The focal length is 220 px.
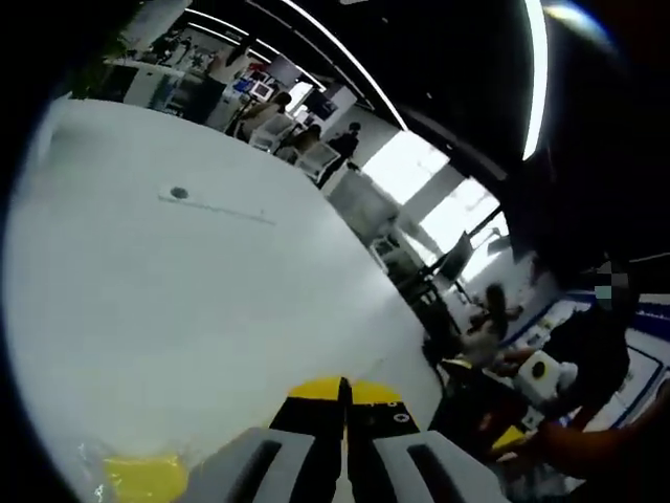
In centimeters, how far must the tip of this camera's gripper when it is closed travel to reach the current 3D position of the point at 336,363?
23.4

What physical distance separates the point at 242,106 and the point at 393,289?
120.21 inches

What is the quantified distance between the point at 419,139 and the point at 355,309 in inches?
220.81

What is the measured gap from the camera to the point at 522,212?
67.8 cm

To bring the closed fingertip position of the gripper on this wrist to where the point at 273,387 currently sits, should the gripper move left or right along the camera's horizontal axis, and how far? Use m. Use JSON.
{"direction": "left", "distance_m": 0.085}

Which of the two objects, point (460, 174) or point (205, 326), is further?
point (460, 174)

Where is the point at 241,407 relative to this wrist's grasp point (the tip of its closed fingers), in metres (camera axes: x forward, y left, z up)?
(0.061, 0.109, -0.092)

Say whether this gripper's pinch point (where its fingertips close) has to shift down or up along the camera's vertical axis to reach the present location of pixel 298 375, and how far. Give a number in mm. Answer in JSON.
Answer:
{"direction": "down", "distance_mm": 88}

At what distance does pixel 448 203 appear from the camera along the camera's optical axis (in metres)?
4.395

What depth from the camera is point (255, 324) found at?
0.282 metres

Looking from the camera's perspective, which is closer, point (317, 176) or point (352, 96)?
point (317, 176)

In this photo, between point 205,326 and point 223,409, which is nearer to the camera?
point 223,409

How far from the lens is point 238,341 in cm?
24.3

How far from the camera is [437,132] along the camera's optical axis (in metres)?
3.621

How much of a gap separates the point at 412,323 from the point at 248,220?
569mm

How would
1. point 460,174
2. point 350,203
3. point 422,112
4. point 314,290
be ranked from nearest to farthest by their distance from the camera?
point 314,290 < point 350,203 < point 422,112 < point 460,174

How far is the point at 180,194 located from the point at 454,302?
1.048 meters

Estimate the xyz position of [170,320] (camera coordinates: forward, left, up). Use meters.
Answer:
(0.188, 0.199, -0.053)

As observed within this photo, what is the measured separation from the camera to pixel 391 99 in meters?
3.813

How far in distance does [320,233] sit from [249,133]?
2.266 m

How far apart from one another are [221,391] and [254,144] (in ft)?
9.060

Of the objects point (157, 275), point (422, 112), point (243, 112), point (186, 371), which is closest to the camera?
point (186, 371)

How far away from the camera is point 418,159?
183.07 inches

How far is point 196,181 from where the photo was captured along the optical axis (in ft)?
1.238

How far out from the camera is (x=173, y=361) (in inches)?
6.37

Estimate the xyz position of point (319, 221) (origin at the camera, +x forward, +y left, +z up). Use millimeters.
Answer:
(734, 90, 172)

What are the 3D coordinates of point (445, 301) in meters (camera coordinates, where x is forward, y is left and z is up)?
(0.788, -0.379, -0.110)
